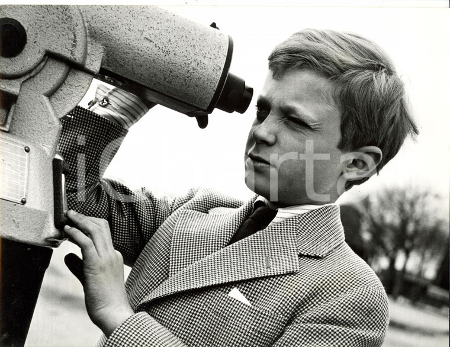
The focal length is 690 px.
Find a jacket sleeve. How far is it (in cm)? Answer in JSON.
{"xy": [108, 194], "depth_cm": 82.2}
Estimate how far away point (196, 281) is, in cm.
76.3
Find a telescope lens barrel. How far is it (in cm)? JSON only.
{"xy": [235, 95], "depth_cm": 77.5}
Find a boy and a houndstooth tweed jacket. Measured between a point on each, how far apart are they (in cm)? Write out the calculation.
Boy: pixel (231, 237), depth ≈ 82.0 cm
Houndstooth tweed jacket: pixel (208, 268), depth ≈ 77.7 cm
Gap in the image plane ≈ 4.1 cm
Depth gap = 82.0 − 77.7 = 4.3 cm
Total distance = √(gap in the image plane² + depth gap²) = √(4.1² + 4.3²) = 5.9 cm
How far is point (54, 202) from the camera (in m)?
0.69
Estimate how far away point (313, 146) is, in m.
0.79
